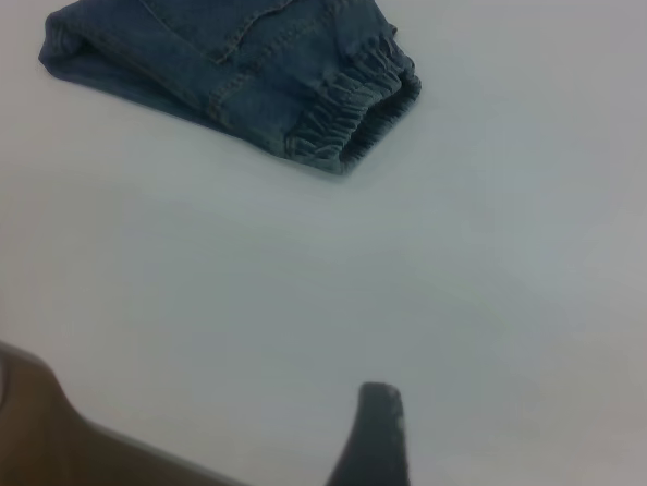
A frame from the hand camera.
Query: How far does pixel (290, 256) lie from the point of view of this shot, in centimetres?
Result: 47.7 cm
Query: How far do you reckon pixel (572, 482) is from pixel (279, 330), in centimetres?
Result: 20.2 cm
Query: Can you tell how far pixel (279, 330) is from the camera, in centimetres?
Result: 44.5 cm
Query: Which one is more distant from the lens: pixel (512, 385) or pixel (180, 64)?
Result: pixel (180, 64)
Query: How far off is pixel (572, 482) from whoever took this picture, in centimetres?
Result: 39.3 cm
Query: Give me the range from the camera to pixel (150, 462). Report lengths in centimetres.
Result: 39.6 cm
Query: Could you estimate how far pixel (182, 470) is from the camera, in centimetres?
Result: 39.4 cm
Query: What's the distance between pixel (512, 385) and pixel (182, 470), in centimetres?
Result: 21.2 cm
